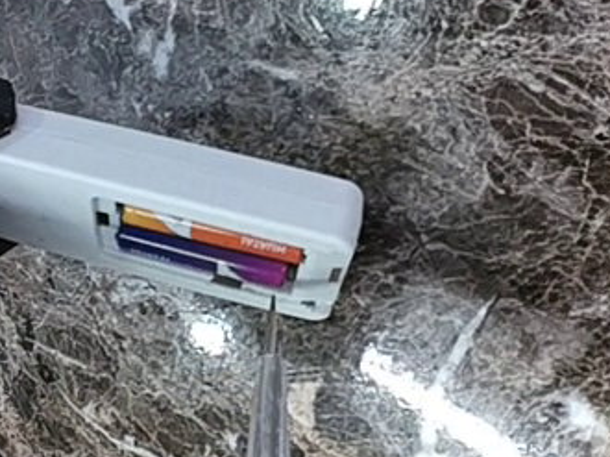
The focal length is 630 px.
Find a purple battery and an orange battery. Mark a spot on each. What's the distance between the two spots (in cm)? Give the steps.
Purple battery: pixel (163, 247), depth ≈ 15.4 cm
Orange battery: pixel (135, 217), depth ≈ 14.6 cm
Difference in the image plane ≈ 0.9 cm
Depth difference = 15.4 - 14.6 = 0.8 cm
Distance = √(difference in the image plane² + depth difference²) = √(0.9² + 0.8²) = 1.2 cm
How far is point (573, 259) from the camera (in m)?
0.14
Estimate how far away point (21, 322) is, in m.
0.24
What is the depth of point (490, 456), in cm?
15.0
